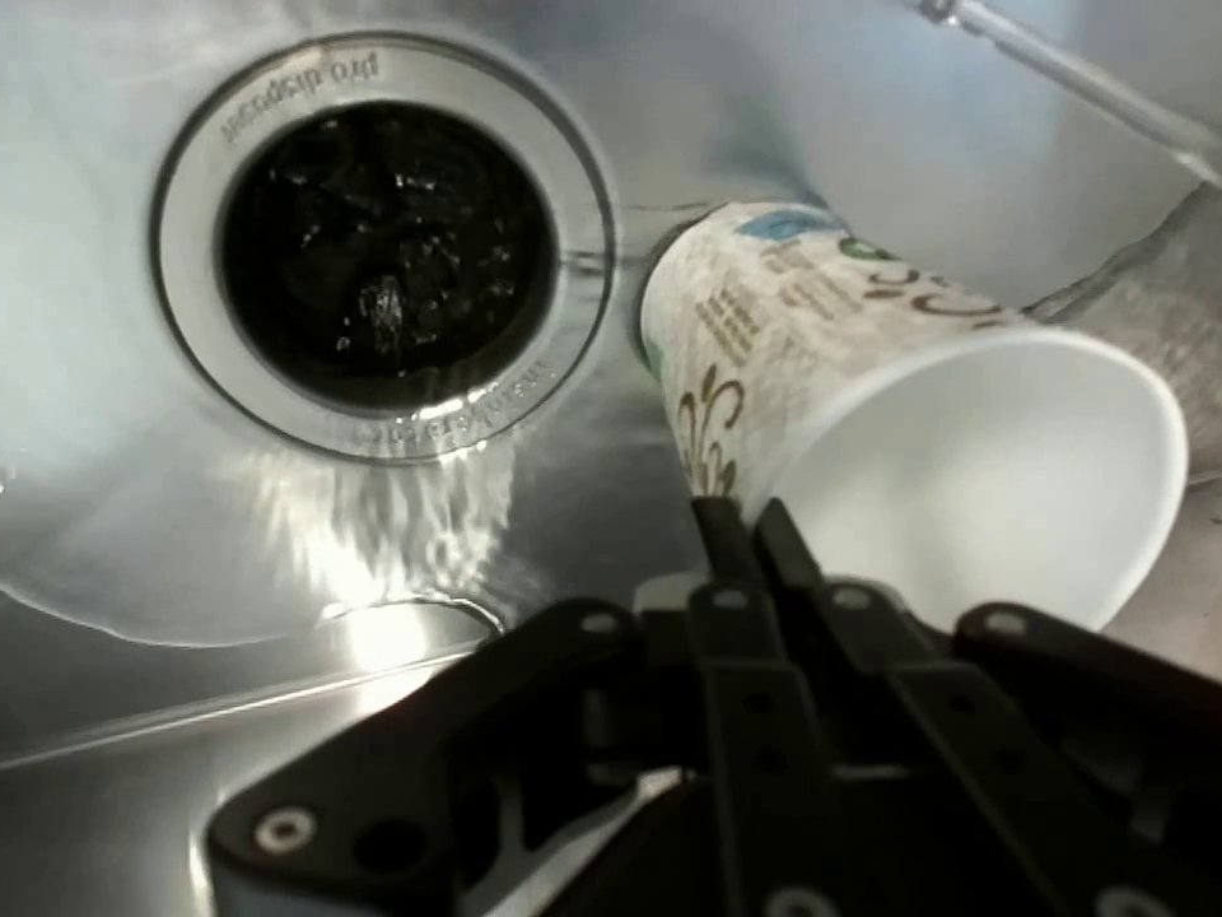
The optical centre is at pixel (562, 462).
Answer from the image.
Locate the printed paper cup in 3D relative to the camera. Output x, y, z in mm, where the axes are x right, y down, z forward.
(47, -22, 161)
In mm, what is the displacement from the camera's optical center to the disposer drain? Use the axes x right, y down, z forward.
(-49, -57, 257)
